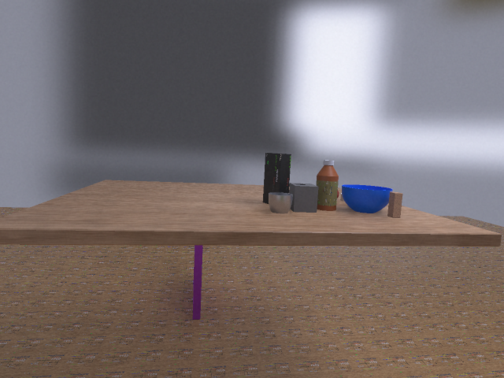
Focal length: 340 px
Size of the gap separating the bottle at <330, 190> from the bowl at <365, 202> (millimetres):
13
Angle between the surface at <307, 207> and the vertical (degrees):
0
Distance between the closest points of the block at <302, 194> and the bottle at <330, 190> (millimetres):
13
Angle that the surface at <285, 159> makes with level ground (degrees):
90
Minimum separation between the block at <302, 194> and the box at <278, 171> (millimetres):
12
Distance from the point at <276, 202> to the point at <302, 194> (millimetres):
86
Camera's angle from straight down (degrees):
83
